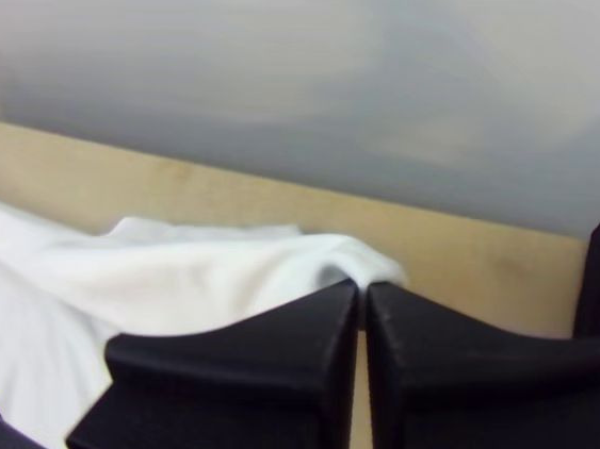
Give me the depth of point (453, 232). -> around 11.2 inches
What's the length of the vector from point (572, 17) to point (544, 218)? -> around 11.8 inches
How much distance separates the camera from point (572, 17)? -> around 8.1 inches
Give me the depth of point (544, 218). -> around 16.7 inches
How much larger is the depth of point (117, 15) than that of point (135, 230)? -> around 3.0 inches
